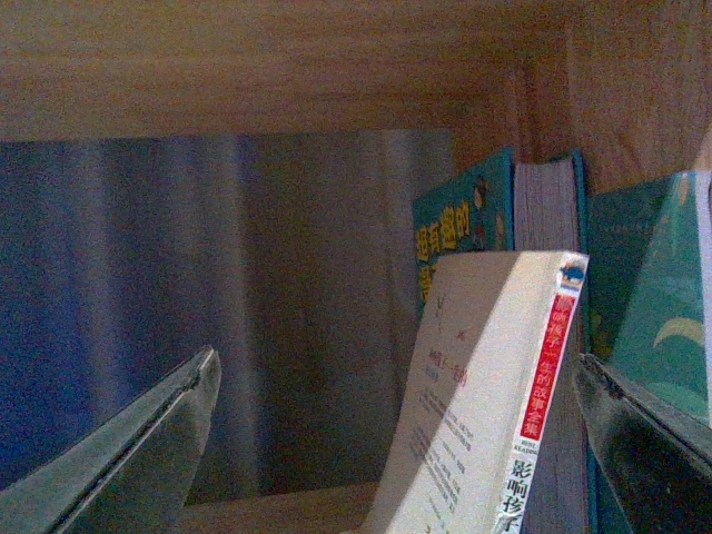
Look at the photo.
Question: In three-dimensional space, how far apart are pixel (144, 231) and the teal-edged book at (547, 206)? No need to be exact.
Answer: ~42cm

Question: In three-dimensional space, how far apart are pixel (184, 395) and pixel (381, 233)? No need to be exact.
Answer: ~45cm

Question: In three-dimensional space, how far apart are pixel (198, 111) and pixel (395, 342)? No need to be exact.
Answer: ~33cm

Question: In three-dimensional space, how far apart are pixel (39, 211) and pixel (646, 483)? No need to be exact.
Answer: ~57cm

